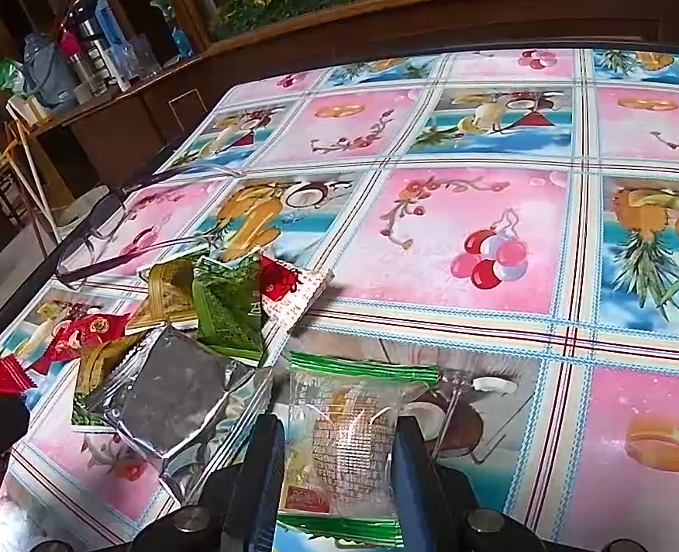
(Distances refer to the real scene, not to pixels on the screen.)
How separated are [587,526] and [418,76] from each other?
43.9cm

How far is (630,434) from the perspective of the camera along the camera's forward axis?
146mm

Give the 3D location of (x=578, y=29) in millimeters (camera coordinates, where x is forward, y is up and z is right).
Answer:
(935, 604, 576)

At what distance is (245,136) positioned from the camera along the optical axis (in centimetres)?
49.2

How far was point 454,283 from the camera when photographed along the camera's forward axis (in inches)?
9.20

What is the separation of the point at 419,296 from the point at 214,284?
0.335ft

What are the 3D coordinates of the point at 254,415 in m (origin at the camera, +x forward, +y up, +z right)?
(0.204, -0.062, -0.038)

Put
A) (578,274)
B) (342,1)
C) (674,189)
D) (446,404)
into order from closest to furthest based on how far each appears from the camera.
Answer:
(446,404)
(578,274)
(674,189)
(342,1)

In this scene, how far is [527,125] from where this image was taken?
33.6 cm

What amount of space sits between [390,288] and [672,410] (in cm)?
15.0

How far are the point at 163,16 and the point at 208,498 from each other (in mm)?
1654

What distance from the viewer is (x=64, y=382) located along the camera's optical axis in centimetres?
27.8

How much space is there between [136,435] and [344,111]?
367 millimetres

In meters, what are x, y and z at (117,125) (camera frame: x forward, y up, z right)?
(1.426, 0.515, -0.742)

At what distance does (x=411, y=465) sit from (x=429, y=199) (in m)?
0.227

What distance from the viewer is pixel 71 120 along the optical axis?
1.462 meters

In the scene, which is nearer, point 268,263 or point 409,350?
point 409,350

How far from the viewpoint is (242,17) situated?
1262 mm

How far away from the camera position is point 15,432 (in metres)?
0.145

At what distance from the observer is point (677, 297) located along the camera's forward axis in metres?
0.181

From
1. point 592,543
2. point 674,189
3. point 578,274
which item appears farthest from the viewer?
point 674,189

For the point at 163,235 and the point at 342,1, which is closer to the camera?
the point at 163,235

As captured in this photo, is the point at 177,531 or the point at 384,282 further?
the point at 384,282
